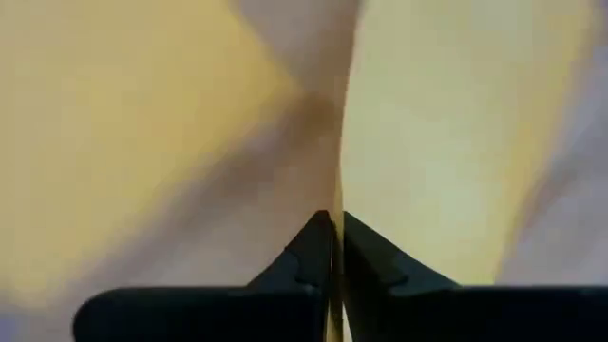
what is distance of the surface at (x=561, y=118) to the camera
Roughly 10.1 inches.
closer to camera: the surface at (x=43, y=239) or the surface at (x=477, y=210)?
The surface at (x=43, y=239) is in front.
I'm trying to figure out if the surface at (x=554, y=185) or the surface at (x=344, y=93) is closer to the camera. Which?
It's the surface at (x=344, y=93).
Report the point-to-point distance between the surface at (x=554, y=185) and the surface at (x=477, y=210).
Straight line: 3.1 inches.
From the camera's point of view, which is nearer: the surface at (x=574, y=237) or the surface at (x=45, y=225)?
I'd say the surface at (x=45, y=225).
